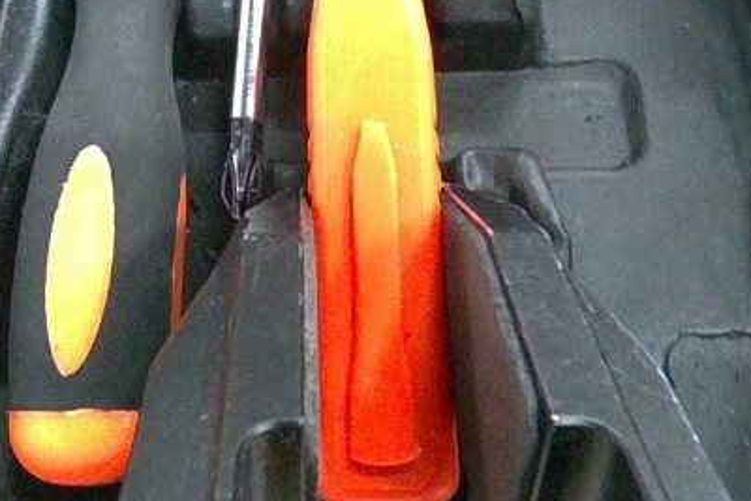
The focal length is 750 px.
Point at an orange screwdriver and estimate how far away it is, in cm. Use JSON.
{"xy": [374, 126], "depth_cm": 8.7}
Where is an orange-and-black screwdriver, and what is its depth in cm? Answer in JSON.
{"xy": [89, 267], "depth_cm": 9.5}
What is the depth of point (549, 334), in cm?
6.5
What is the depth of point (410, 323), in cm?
8.3
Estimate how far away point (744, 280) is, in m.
0.104
